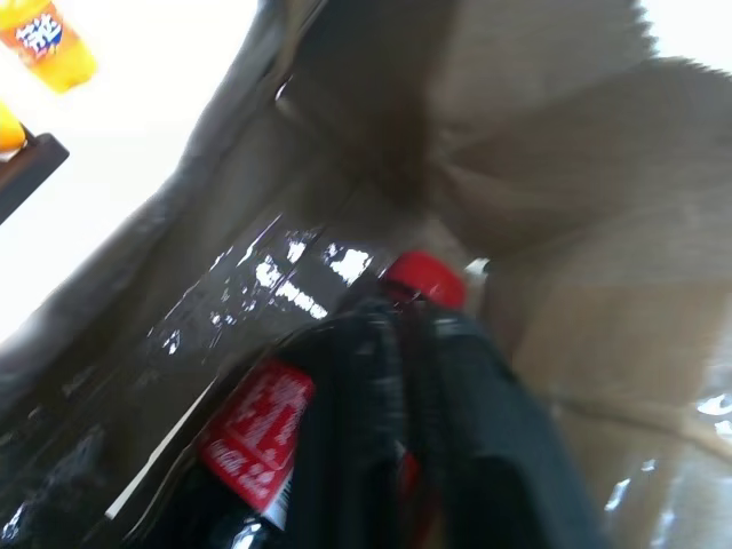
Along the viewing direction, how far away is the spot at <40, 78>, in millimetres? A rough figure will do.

462 millimeters

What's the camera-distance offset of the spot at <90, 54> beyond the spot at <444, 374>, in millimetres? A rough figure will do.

404 millimeters

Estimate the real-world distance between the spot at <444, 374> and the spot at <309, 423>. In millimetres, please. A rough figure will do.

21 millimeters

